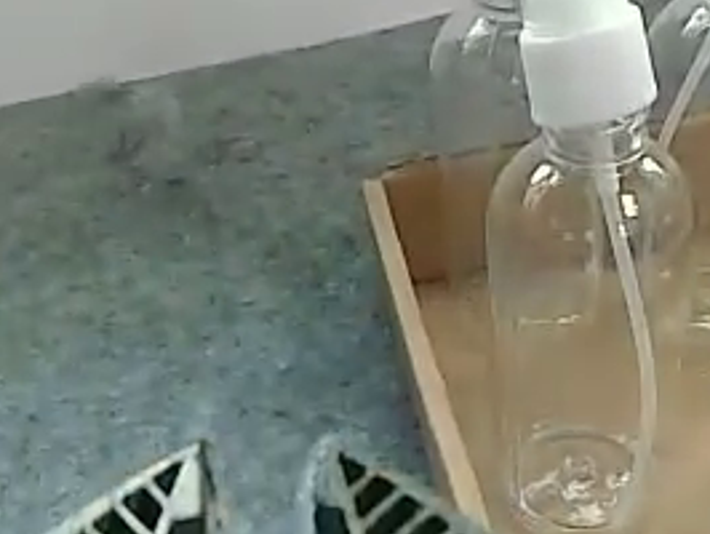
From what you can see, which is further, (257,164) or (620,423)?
(257,164)

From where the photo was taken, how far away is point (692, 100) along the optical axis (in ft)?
0.94

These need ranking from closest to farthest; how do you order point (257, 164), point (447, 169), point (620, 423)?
point (620, 423) → point (447, 169) → point (257, 164)

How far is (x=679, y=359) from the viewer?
0.32 metres

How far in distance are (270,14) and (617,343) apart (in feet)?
0.85

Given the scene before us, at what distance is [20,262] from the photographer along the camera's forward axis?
15.21 inches

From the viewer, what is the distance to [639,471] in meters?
0.28

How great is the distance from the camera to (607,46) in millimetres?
216

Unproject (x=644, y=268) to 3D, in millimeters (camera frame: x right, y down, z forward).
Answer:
(57, 0, 242)

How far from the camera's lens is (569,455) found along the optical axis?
0.918 ft

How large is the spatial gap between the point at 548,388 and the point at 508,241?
3.7 centimetres

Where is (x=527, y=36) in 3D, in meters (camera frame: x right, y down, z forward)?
(0.031, -0.042, 0.222)

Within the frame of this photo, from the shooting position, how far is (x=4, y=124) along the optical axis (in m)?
0.45

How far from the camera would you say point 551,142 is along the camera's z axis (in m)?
0.23

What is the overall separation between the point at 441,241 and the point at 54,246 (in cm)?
13.1

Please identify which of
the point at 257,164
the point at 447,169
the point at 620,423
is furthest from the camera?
the point at 257,164

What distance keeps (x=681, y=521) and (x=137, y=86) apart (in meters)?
0.28

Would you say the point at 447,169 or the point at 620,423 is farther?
the point at 447,169

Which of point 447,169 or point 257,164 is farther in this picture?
point 257,164

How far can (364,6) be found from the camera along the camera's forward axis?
1.544 ft

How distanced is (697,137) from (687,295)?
4.4cm

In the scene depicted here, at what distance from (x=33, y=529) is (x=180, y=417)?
5.0cm

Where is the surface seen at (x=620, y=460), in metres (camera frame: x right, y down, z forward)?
(0.061, 0.044, 0.280)
